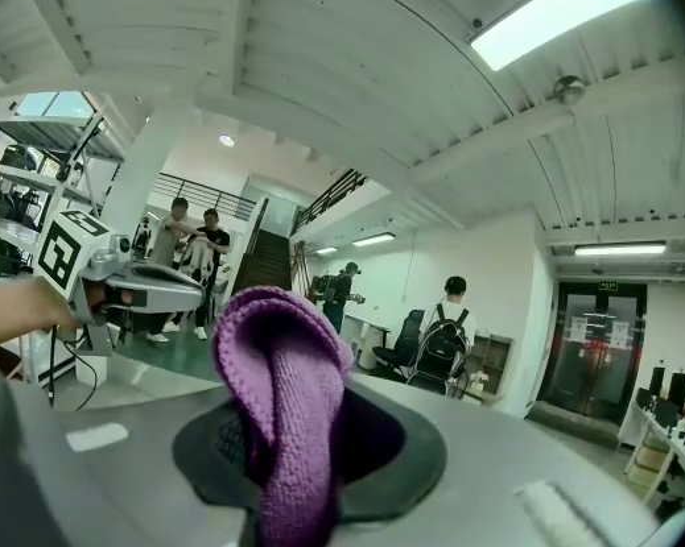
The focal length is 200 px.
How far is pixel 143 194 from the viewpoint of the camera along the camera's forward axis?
101.0 cm

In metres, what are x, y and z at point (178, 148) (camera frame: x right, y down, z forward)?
(-5.507, -4.443, 4.792)

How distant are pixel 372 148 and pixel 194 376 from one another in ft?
8.998

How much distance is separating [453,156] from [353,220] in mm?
2086

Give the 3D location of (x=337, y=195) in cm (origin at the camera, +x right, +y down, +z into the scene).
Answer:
(-9.3, -177.0, 435.4)

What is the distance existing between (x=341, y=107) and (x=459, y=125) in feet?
3.355

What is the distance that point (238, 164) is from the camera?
590.4 centimetres

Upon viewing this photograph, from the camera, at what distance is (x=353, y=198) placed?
314.3 centimetres

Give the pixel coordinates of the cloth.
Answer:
(283, 401)

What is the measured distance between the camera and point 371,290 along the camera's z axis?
4218 mm

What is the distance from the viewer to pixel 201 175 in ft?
17.715

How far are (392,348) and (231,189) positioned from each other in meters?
6.974

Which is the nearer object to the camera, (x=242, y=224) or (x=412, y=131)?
(x=412, y=131)

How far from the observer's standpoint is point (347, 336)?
3666 mm

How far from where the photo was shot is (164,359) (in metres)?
1.285

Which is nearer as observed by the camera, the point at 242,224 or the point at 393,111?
the point at 393,111

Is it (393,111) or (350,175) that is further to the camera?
(350,175)

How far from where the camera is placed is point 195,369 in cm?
140.3
